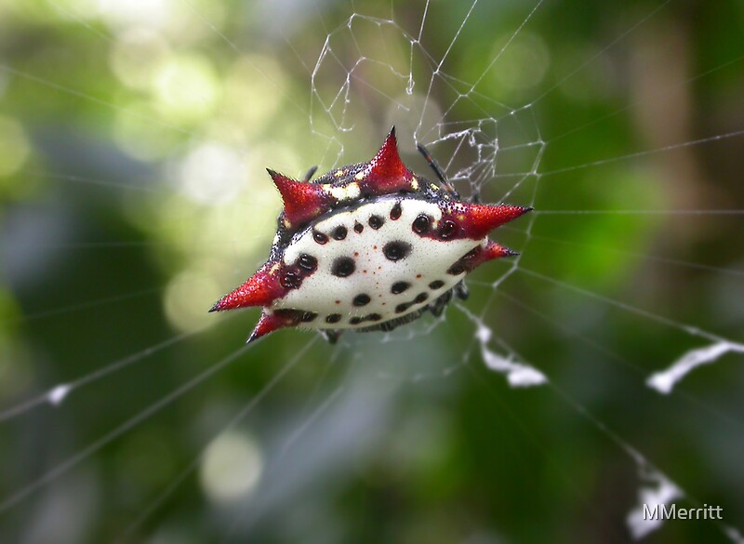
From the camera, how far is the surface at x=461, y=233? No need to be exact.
About 3 cm.

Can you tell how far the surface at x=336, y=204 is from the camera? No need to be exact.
About 3 cm.

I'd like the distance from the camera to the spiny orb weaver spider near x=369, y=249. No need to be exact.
Approximately 3 cm.

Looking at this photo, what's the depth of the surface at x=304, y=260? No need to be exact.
The depth is 3 cm.

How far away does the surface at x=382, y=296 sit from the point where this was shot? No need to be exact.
It's about 3 cm away.

